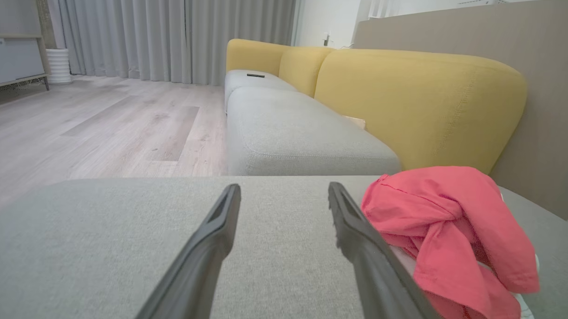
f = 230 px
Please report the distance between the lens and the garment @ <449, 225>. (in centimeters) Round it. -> around 23 cm
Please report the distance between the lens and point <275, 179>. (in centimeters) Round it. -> around 45 cm
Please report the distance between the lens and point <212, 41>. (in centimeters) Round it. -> around 326 cm
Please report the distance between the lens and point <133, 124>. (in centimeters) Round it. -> around 160 cm
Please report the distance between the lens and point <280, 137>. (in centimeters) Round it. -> around 71 cm
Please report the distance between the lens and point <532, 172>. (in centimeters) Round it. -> around 70 cm
